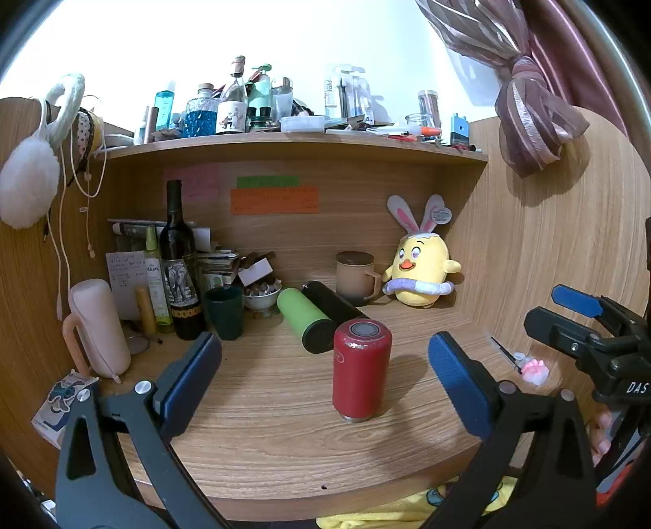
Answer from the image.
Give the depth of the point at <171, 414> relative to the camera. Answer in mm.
58
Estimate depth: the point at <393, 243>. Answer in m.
0.663
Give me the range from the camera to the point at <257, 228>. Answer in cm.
58.2
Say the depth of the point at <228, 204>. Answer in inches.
21.7
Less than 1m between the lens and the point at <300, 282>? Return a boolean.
true
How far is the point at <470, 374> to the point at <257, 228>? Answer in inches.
22.3
